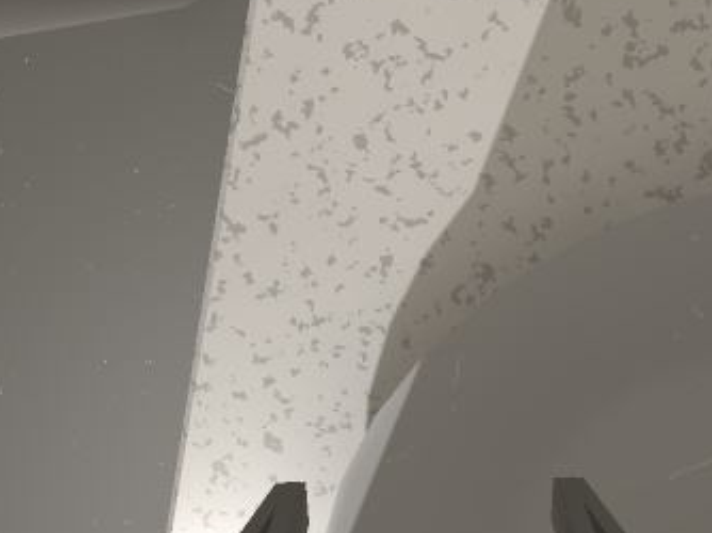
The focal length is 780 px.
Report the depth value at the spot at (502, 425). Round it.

The depth is 21 cm.

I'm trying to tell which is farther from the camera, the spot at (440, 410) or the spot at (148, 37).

The spot at (148, 37).

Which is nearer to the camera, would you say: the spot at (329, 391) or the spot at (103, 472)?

Closer: the spot at (329, 391)

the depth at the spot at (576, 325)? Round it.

Estimated at 19 cm.

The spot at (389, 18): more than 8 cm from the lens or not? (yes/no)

Yes.

